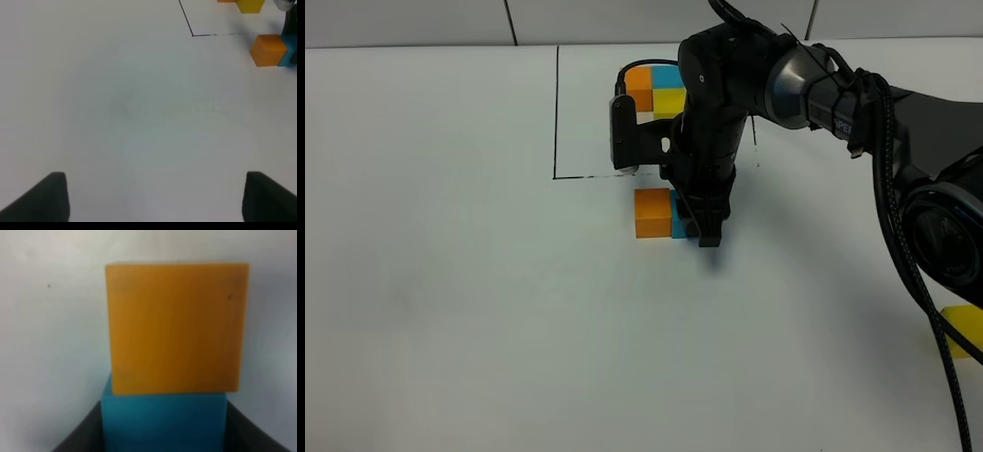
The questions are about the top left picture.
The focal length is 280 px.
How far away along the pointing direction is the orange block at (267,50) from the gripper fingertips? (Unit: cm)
36.7cm
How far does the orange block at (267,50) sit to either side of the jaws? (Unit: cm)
right: 19.0cm
